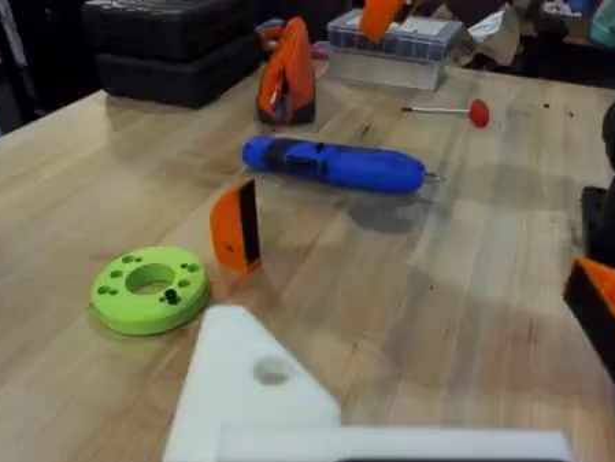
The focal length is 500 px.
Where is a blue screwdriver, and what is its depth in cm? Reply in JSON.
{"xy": [366, 169], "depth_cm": 52.9}
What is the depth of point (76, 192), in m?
0.533
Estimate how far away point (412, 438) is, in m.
0.113
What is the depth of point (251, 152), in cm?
56.3
